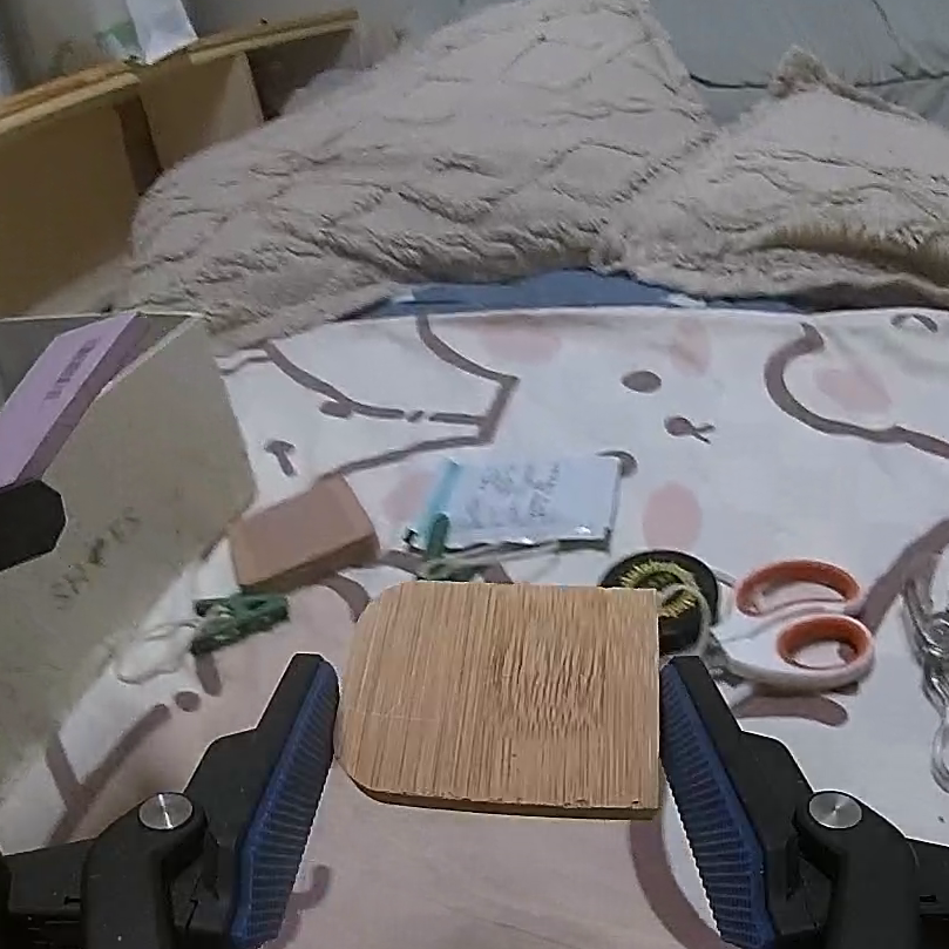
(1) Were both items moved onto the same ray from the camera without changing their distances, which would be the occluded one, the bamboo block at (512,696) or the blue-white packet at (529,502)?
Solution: the blue-white packet
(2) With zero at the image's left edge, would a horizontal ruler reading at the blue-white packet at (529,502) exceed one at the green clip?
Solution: yes
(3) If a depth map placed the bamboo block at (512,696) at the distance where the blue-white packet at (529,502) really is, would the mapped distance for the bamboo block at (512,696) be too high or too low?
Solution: too high
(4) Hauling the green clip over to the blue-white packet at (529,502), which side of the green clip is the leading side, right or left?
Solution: right
